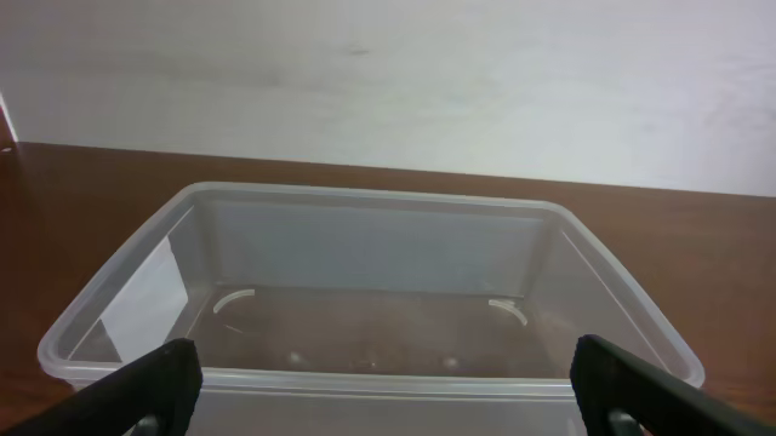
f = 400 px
Q1. Would turning the camera left swing it toward or away from the white label seen at (138, 316)?
A1. toward

Q2. Suppose the white label seen at (138, 316) gets bumped leftward in the photo. Does that move it toward the centre?
A2. no

